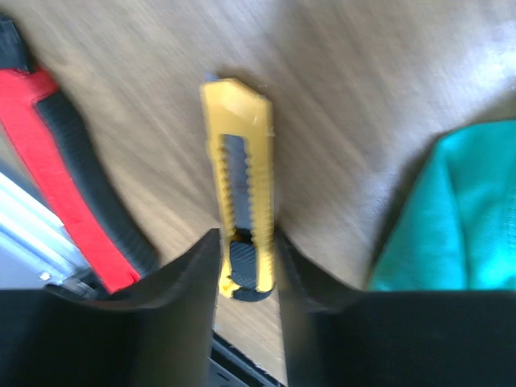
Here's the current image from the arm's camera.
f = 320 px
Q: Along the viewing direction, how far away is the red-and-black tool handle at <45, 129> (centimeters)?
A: Roughly 12.5 cm.
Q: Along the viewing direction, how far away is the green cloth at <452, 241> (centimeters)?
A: Roughly 9.7 cm.
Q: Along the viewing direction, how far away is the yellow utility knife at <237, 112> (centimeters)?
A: Roughly 10.6 cm.
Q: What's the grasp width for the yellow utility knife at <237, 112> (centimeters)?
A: 2.3 cm, roughly.
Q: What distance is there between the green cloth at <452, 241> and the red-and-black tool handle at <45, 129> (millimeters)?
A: About 154 mm, straight-line.
